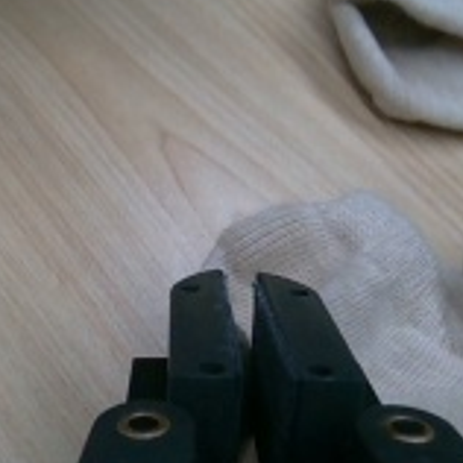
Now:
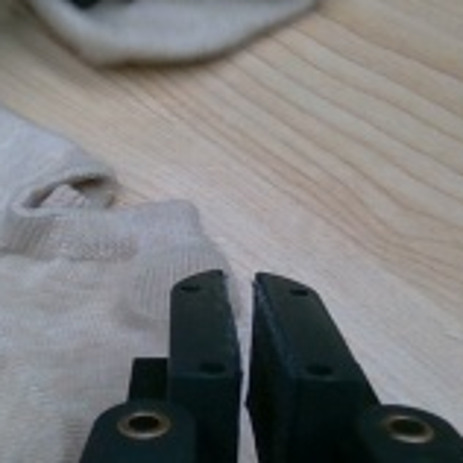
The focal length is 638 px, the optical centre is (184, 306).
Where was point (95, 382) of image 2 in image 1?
out of view
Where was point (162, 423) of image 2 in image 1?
on the gripper
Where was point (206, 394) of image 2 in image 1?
on the gripper
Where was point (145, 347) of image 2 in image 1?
out of view
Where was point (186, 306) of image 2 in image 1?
on the gripper
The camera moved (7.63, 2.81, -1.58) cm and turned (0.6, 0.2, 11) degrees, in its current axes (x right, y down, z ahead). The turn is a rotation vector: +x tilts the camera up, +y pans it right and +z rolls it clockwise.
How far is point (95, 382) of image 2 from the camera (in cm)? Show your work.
Same point in image 1: out of view, so can't triangulate
Depth ≈ 11.7 cm
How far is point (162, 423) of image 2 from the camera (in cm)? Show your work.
Same point in image 1: it moves with the camera, so can't triangulate
Depth ≈ 7.1 cm
